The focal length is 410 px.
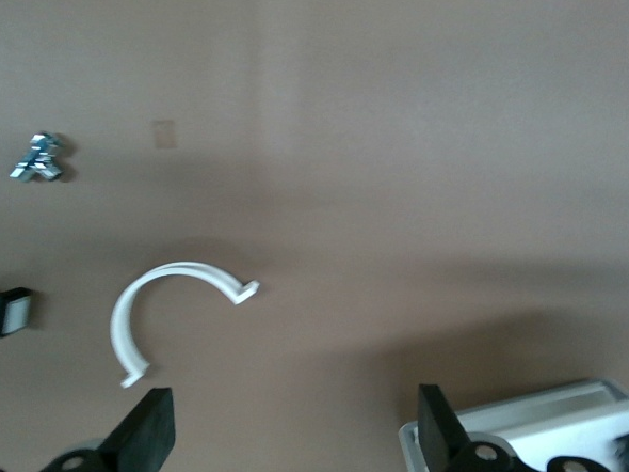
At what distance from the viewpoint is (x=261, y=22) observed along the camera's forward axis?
0.419 m

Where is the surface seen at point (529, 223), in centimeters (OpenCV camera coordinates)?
(25.2, -1.4, 47.6)

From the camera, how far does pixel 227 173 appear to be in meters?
0.454

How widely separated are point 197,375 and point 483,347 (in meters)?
0.358

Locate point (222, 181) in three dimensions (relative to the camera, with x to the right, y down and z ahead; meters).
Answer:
(-0.101, -0.060, 0.456)

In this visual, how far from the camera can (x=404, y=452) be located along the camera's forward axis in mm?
513

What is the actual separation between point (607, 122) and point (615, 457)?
1.242 feet

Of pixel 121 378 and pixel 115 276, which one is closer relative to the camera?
pixel 115 276

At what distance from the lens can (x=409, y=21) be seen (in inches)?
16.62

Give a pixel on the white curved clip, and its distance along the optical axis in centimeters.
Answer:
[123,317], 47.9 centimeters

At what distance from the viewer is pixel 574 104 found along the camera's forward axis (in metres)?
0.445

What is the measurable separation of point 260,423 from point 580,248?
17.78 inches

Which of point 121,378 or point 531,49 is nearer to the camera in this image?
point 531,49

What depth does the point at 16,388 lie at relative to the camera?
0.509 m

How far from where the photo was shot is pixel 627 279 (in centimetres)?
49.6

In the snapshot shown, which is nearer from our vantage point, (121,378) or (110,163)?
(110,163)

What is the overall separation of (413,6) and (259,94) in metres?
0.181

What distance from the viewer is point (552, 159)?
1.505 feet
